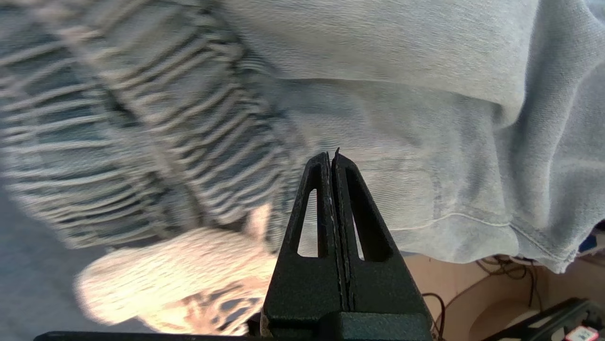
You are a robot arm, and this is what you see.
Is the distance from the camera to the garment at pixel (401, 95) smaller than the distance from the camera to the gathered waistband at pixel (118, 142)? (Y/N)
N
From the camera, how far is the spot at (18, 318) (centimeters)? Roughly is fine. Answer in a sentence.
The camera sees the spot at (18, 318) at a depth of 16 centimeters.
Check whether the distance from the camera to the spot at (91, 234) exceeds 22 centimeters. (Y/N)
N
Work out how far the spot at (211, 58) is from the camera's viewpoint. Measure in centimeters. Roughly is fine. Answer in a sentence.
From the viewpoint of this photo, the spot at (211, 58) is 11 centimeters away.
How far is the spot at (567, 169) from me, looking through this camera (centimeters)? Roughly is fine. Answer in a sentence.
The depth of the spot at (567, 169) is 20 centimeters.
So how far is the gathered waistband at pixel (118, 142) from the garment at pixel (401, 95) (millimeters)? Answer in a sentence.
The distance of the gathered waistband at pixel (118, 142) from the garment at pixel (401, 95) is about 121 millimeters.
